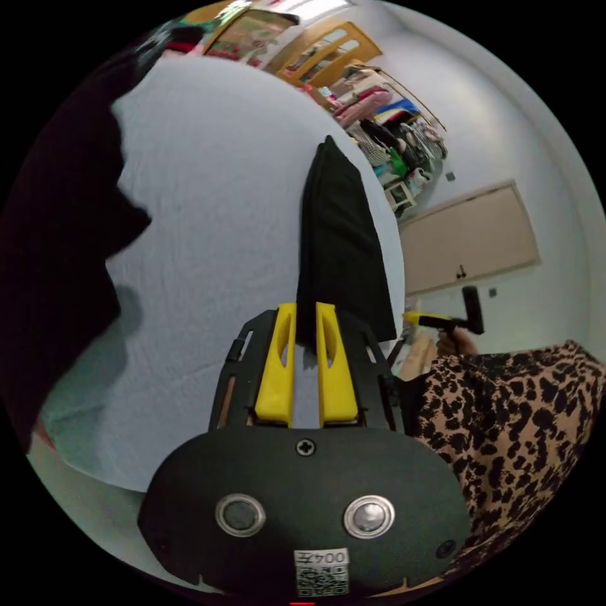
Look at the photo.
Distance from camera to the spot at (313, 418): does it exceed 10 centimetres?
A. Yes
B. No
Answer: A
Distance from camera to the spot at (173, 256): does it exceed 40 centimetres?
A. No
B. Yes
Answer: A
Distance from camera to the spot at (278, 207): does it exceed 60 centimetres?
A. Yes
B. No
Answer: B
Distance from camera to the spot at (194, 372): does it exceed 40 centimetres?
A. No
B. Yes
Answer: A
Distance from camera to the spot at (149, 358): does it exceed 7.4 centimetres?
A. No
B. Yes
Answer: B
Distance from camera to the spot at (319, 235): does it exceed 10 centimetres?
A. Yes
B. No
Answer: A
